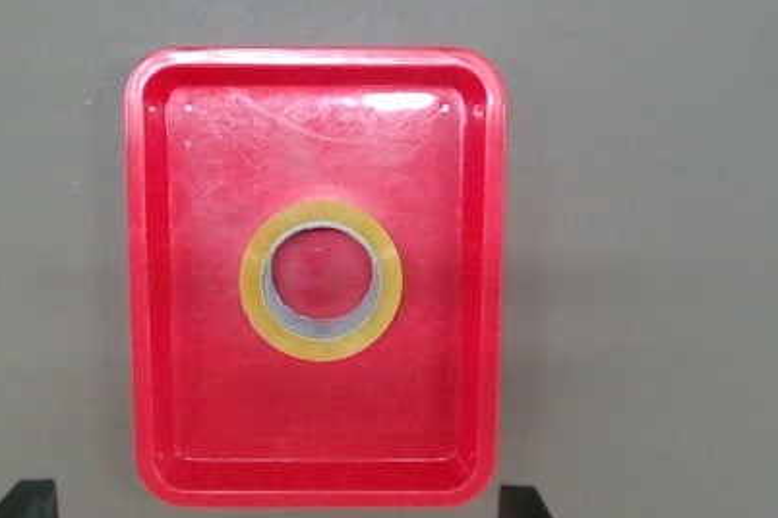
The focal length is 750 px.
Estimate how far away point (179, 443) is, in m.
0.57
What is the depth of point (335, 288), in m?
0.56
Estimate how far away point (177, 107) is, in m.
0.55
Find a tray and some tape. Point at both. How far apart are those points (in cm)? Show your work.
Tray: at (175, 402), depth: about 57.1 cm
Tape: at (322, 283), depth: about 56.3 cm
Difference across the image: about 14.5 cm
Depth difference = 57.1 - 56.3 = 0.8 cm
Total distance = sqrt(difference across the image^2 + depth difference^2) = sqrt(14.5^2 + 0.8^2) = 14.5 cm
